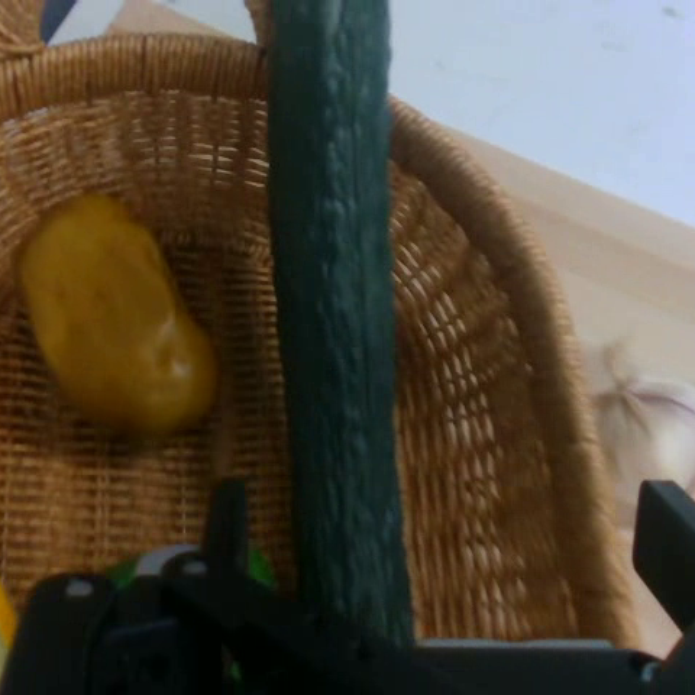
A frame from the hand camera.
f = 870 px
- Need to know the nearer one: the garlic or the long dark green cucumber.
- The long dark green cucumber.
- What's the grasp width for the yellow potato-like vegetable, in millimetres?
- 50 mm.
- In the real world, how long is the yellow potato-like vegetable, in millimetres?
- 86 mm.
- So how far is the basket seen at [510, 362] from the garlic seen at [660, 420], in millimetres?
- 60 mm.
